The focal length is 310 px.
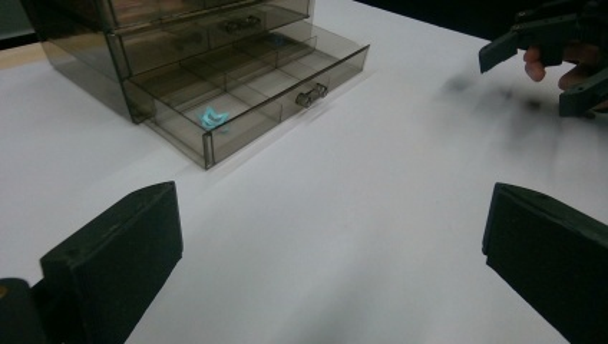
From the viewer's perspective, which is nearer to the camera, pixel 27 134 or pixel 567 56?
pixel 27 134

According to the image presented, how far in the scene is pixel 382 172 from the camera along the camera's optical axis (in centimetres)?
23.5

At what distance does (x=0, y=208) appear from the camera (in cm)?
17.7

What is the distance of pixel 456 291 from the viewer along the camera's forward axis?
0.172 m

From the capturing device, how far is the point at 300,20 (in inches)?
14.22

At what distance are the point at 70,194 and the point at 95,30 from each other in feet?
0.350

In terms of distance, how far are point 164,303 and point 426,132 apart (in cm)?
24.1

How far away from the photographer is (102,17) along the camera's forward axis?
189mm

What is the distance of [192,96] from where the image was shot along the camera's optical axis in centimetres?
27.5

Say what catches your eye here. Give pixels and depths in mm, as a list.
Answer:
- blue scrap (212, 116): 253 mm

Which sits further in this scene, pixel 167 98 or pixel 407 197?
pixel 167 98

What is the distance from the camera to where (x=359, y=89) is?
0.321m

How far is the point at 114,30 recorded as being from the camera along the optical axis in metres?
0.197

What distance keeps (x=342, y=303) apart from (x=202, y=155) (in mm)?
132

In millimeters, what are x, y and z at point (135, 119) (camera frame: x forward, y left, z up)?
(238, 130, 40)

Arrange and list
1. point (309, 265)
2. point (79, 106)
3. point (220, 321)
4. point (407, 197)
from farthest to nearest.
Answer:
point (79, 106)
point (407, 197)
point (309, 265)
point (220, 321)

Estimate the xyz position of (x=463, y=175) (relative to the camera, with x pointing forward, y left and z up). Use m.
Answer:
(0.242, -0.125, -0.003)

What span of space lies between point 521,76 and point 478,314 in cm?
35.1
